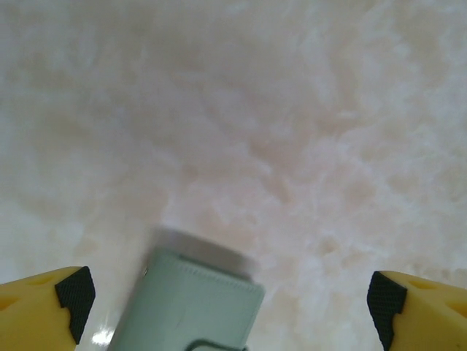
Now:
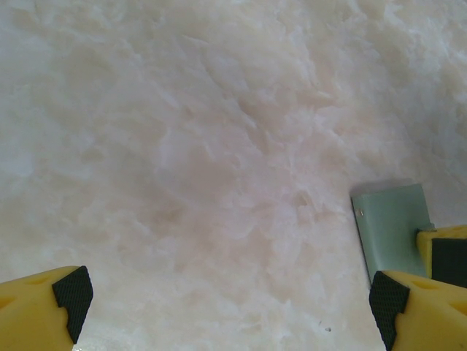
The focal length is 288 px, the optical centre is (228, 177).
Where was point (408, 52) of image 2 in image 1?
[443, 38]
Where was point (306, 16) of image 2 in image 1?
[321, 14]
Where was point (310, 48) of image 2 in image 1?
[328, 58]
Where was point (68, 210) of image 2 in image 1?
hidden
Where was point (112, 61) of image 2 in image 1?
[90, 126]
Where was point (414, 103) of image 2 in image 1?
[449, 103]
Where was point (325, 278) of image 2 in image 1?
[355, 324]
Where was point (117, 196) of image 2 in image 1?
[125, 288]
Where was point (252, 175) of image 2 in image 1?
[272, 231]
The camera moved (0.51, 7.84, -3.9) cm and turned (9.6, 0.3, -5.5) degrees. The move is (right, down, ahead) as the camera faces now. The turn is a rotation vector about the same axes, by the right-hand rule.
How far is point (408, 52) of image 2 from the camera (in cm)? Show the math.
Match in image 1: (443, 38)
Lens distortion: small
Corrected for the turn = (443, 38) rotated by (-9.6, -0.3, 5.5) degrees = (438, 113)
Parallax in y = 113 - 52 = 61 px
Pixels from centre = 113 - 177 = -64 px
Depth = (focal length × move down - pixels from centre × move ahead) / parallax = (288 × 7.84 - (-64) × (-3.9)) / 61 = (2257.92 - 249.6) / 61 = 2008.32 / 61 = 32.9 cm
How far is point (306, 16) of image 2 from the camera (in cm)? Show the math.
Match in image 1: (321, 14)
Lens distortion: small
Corrected for the turn = (321, 14) rotated by (-9.6, -0.3, 5.5) degrees = (325, 81)
Parallax in y = 81 - 16 = 65 px
Pixels from centre = 81 - 177 = -96 px
Depth = (focal length × move down - pixels from centre × move ahead) / parallax = (288 × 7.84 - (-96) × (-3.9)) / 65 = (2257.92 - 374.4) / 65 = 1883.52 / 65 = 29.0 cm
